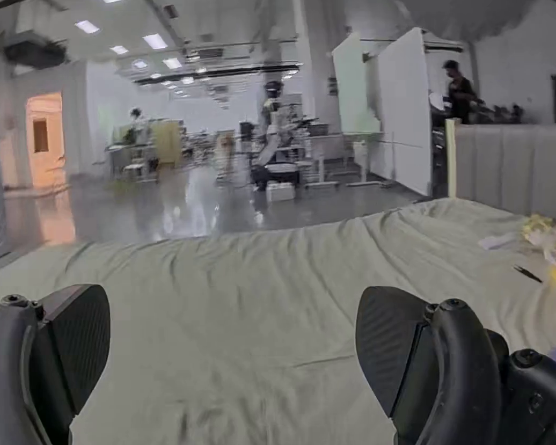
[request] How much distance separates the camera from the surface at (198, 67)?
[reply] approximately 268.7 in
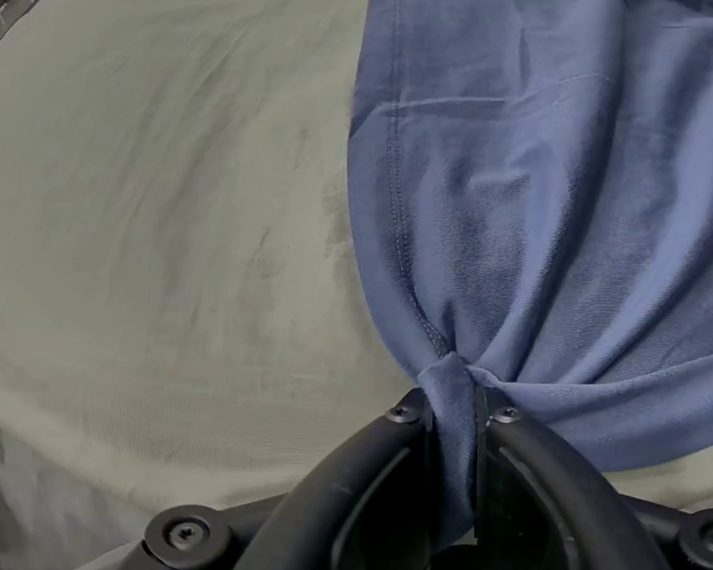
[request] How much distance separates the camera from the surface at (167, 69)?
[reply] approximately 6.6 in
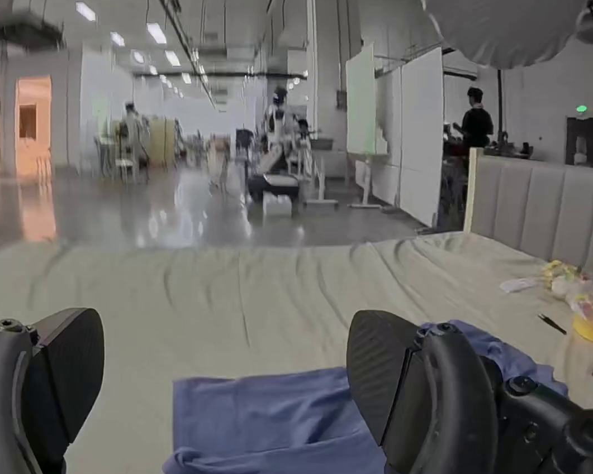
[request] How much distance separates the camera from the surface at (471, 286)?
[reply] approximately 35.1 in
